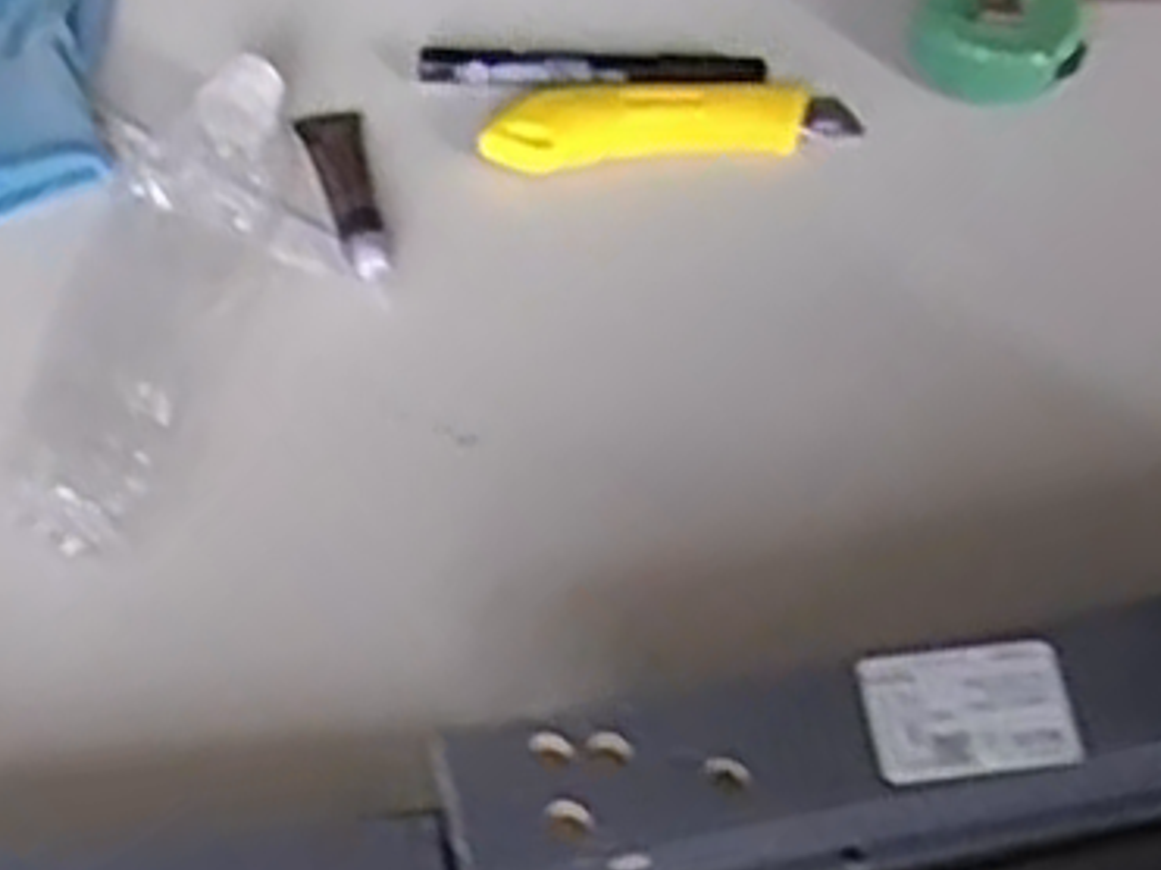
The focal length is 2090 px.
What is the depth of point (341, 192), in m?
0.816
